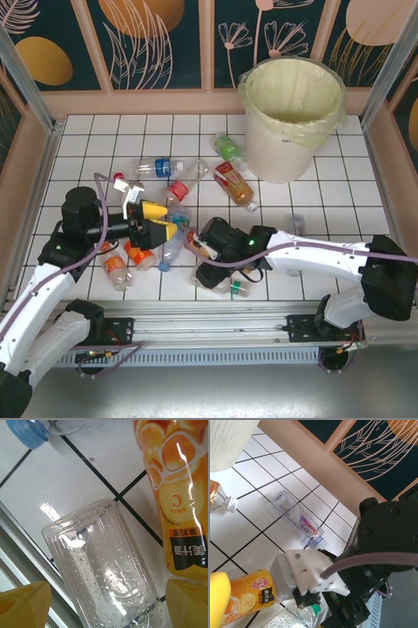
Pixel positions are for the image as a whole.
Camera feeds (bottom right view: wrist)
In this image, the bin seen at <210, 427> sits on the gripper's left.
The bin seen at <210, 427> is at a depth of 373 mm.
